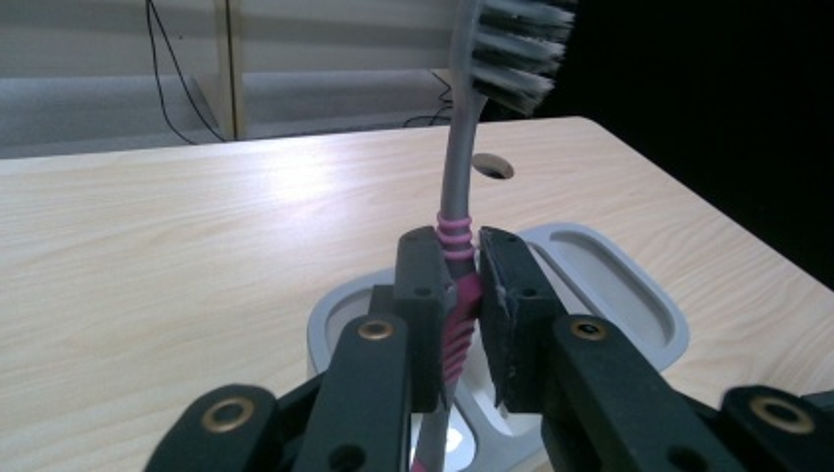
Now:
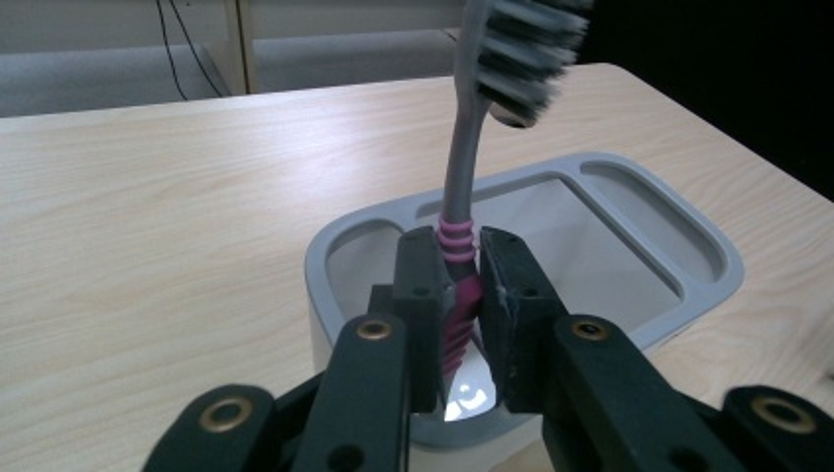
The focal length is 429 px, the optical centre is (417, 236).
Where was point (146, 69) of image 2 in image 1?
[133, 97]
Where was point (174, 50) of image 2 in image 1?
[163, 80]
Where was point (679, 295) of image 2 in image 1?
hidden
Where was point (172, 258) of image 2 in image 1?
[166, 303]
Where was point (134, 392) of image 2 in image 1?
[127, 438]
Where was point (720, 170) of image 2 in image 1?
[682, 222]
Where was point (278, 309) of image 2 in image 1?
[268, 355]
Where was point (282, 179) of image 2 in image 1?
[274, 226]
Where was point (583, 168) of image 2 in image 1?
[553, 236]
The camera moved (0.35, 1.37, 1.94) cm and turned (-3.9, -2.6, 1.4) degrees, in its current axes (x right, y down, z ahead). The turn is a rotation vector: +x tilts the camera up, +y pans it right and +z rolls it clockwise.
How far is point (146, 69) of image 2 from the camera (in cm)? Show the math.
In image 1: (133, 97)
Lens distortion: small
With the camera's turn undone = (133, 97) rotated by (3.9, 2.6, -1.4) degrees = (150, 75)
Disparity in y = 75 - 69 = 6 px, too small to triangulate
Estimated depth ≈ 139.5 cm
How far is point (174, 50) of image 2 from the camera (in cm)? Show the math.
In image 1: (163, 80)
Lens distortion: small
With the camera's turn undone = (163, 80) rotated by (3.9, 2.6, -1.4) degrees = (178, 57)
Disparity in y = 57 - 50 = 7 px, too small to triangulate
Estimated depth ≈ 131.8 cm
